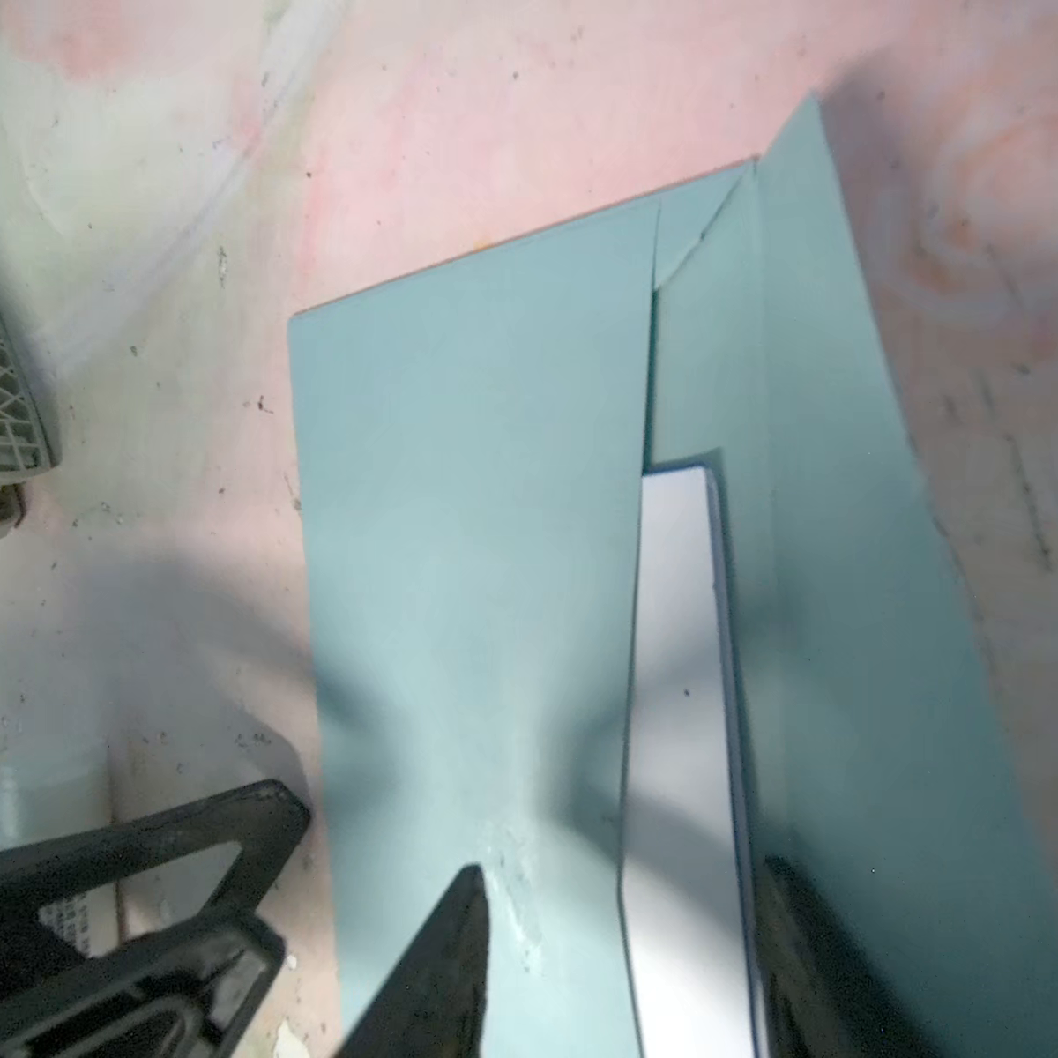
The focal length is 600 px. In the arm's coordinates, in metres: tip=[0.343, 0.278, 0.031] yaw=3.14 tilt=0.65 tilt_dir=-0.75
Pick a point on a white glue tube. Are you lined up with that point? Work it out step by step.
White glue tube: pixel (49, 799)
Spot straight below the gripper: (644, 854)
Gap right in the image ~ -0.189 m
Gap up in the image ~ -0.020 m, after correcting for the viewing angle (in raw pixels, the point is above the landing spot)
Image right, in the arm's axes = (cos(yaw), sin(yaw)) = (cos(3.14), sin(3.14)) = (-1.000, 0.002)
Image up, in the arm's axes = (-sin(yaw), cos(yaw)) = (-0.002, -1.000)
Move = gap right * image right + gap up * image up = -0.189 * (-1.000, 0.002) + (-0.020) * (-0.002, -1.000) = (0.189, 0.020) m
New position = tip + move = (0.343, 0.278) + (0.189, 0.020) = (0.532, 0.298) m
Length of the move = sqrt(0.189**2 + 0.020**2) = 0.190 m
Lined up (within 0.02 m)? 0.190 >= 0.02, so no
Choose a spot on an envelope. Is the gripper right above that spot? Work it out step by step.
Envelope: pixel (666, 332)
Spot straight below the gripper: (644, 854)
Gap right in the image ~ 0.006 m
Gap up in the image ~ 0.085 m
Image right, in the arm's axes = (cos(yaw), sin(yaw)) = (cos(3.14), sin(3.14)) = (-1.000, 0.002)
Image up, in the arm's axes = (-sin(yaw), cos(yaw)) = (-0.002, -1.000)
Move = gap right * image right + gap up * image up = 0.006 * (-1.000, 0.002) + 0.085 * (-0.002, -1.000) = (-0.006, -0.085) m
New position = tip + move = (0.343, 0.278) + (-0.006, -0.085) = (0.337, 0.193) m
Length of the move = sqrt((-0.006)**2 + (-0.085)**2) = 0.085 m
Lined up (within 0.02 m)? 0.085 >= 0.02, so no
